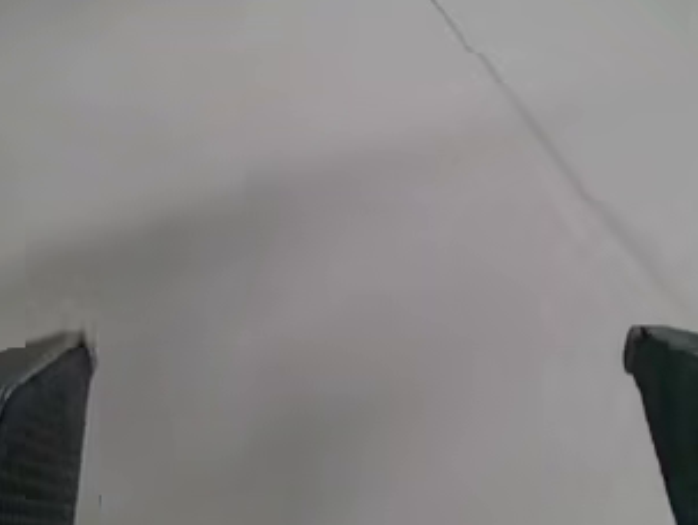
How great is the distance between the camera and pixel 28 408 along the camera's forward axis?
0.249 ft

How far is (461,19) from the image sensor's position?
1.238 ft

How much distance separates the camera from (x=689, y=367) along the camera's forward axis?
0.301 ft

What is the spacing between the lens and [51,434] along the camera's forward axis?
83mm

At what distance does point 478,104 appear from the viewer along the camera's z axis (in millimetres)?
351

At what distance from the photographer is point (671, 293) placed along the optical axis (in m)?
0.331

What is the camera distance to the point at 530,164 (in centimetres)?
34.3

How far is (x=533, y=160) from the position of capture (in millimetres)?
345

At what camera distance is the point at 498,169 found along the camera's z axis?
0.335 m
